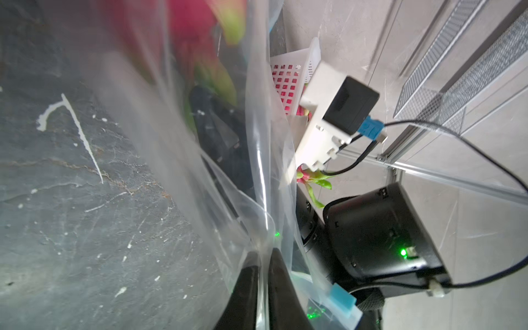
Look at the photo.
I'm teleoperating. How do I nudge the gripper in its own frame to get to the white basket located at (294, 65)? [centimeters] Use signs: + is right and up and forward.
5.0, 7.8, 26.3
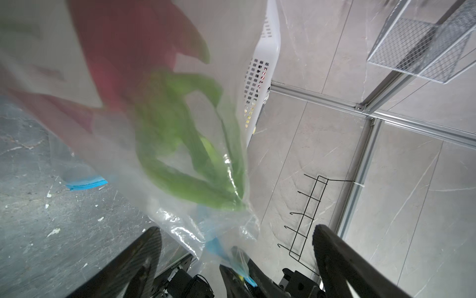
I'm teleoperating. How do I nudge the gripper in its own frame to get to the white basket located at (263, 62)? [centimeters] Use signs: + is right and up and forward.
6.3, 6.7, 37.7
